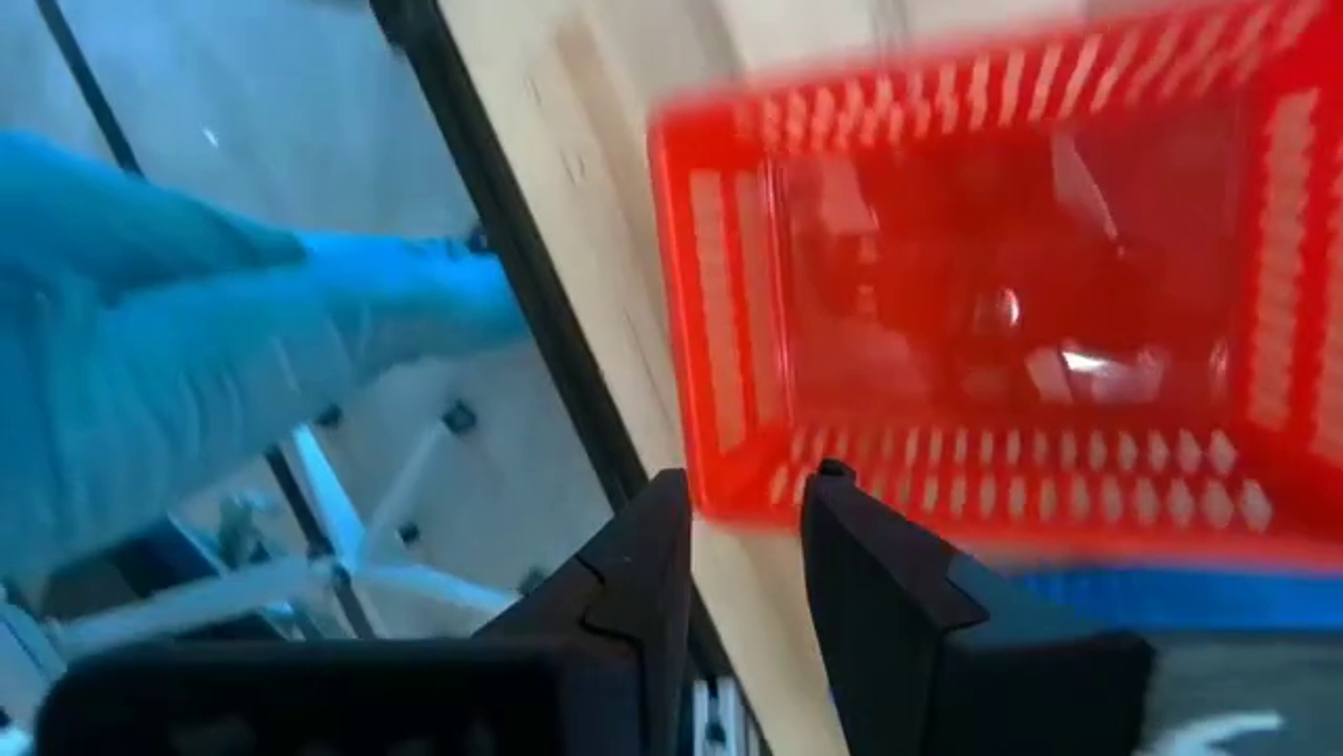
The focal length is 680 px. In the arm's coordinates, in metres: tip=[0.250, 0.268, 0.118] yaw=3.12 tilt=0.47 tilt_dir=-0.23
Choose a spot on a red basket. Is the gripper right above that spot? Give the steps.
Red basket: pixel (1004, 238)
Going straight down, the gripper lands at: (889, 347)
Gap right in the image ~ 0.029 m
Gap up in the image ~ 0.035 m
Image right, in the arm's axes = (cos(yaw), sin(yaw)) = (cos(3.12), sin(3.12)) = (-1.000, 0.022)
Image up, in the arm's axes = (-sin(yaw), cos(yaw)) = (-0.022, -1.000)
Move = gap right * image right + gap up * image up = 0.029 * (-1.000, 0.022) + 0.035 * (-0.022, -1.000) = (-0.030, -0.034) m
New position = tip + move = (0.250, 0.268) + (-0.030, -0.034) = (0.220, 0.234) m
Length of the move = sqrt((-0.030)**2 + (-0.034)**2) = 0.045 m
Lined up (within 0.02 m)? 0.045 >= 0.02, so no
